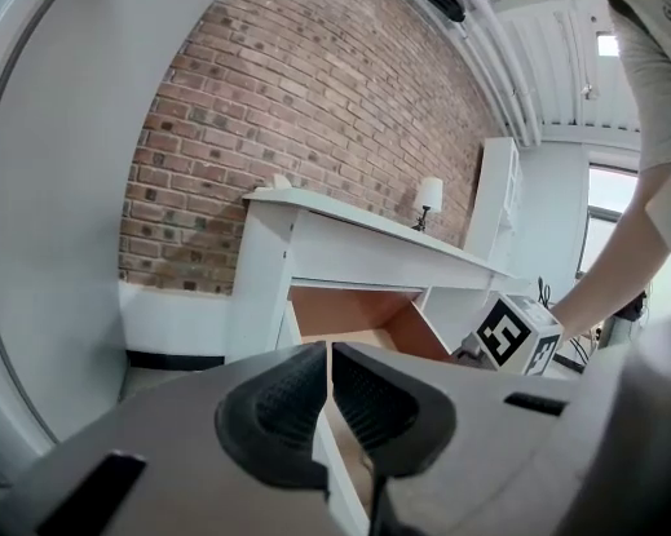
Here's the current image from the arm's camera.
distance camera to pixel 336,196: 81.0 centimeters
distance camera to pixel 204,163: 50.3 centimeters
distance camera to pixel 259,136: 56.1 centimeters
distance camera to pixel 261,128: 55.5 centimeters
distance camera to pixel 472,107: 118.5 centimeters
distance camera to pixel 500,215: 126.8 centimeters
